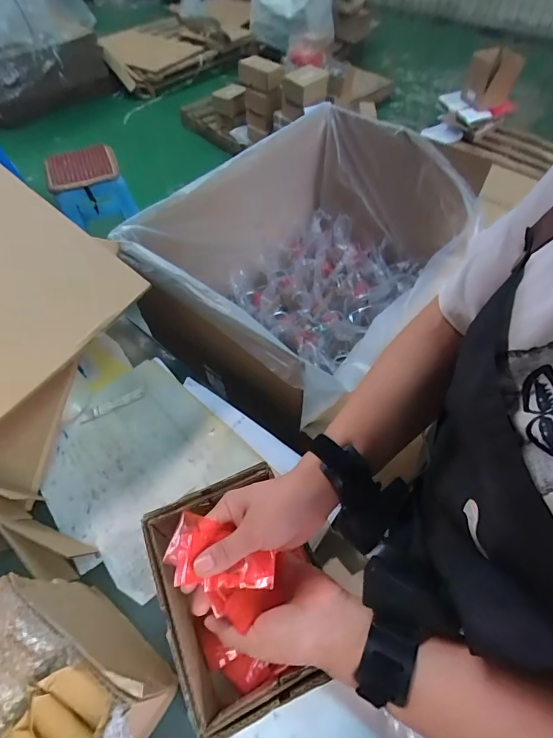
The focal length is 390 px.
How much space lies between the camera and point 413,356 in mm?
353

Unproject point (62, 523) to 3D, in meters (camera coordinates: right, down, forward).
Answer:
(-0.274, 0.197, 0.500)

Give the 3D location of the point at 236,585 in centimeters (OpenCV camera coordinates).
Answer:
(-3.4, 18.7, 33.7)

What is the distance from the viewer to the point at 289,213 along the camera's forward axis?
0.924 meters

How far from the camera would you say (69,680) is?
0.282 m

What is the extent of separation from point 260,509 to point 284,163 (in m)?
0.726

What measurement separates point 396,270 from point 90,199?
1.292m

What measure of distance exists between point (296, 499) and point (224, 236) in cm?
58.3

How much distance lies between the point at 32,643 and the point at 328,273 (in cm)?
83.5

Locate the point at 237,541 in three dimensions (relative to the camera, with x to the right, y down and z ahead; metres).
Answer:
(-0.032, 0.144, 0.327)

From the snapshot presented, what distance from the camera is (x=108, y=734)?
9.79 inches

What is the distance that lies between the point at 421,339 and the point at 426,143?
0.672 metres

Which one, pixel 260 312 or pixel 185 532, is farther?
pixel 260 312

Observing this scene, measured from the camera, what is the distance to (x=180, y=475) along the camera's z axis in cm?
53.2

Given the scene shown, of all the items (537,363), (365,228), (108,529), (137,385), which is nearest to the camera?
(537,363)

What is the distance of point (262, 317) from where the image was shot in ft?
2.836

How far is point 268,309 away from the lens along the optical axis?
34.81 inches

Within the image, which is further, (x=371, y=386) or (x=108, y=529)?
(x=108, y=529)

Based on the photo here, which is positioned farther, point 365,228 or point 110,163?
point 110,163

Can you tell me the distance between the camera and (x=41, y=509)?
50.4 cm

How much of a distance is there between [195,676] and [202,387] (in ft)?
1.147

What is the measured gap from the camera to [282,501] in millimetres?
334

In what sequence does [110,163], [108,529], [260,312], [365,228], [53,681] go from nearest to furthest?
[53,681], [108,529], [260,312], [365,228], [110,163]
